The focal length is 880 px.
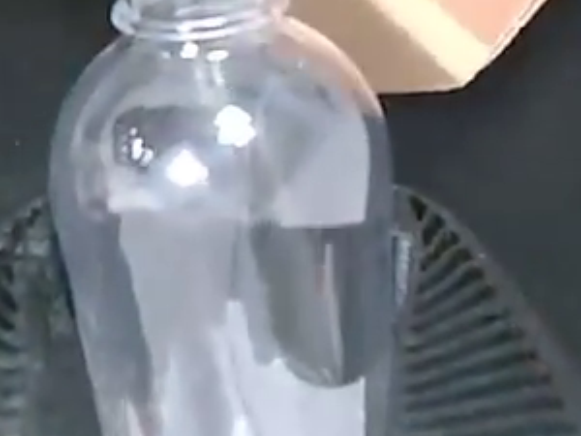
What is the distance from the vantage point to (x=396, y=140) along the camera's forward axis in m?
0.196

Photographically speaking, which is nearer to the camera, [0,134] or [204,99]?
[204,99]

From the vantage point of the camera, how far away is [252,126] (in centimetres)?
12.3

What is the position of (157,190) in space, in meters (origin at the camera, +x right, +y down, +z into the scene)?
(-0.019, -0.004, 0.123)

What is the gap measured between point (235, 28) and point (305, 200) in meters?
0.027

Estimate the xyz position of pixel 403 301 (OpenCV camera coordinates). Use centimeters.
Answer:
(1.7, 1.2, 13.3)

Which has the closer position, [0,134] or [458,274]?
[458,274]

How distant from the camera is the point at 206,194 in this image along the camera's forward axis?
0.123 meters

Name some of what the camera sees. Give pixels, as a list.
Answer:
- clear uncapped bottle [219, 218]

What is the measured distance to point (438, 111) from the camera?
198 mm

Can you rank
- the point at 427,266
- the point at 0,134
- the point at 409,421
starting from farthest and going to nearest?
the point at 0,134 > the point at 427,266 > the point at 409,421

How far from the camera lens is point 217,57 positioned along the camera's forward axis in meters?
0.122

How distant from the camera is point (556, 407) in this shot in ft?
0.364

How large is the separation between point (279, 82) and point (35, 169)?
0.244 feet

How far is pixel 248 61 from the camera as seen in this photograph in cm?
12.3

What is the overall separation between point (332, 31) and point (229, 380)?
0.206 feet

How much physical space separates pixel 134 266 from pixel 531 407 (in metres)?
0.056

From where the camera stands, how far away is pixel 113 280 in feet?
0.424
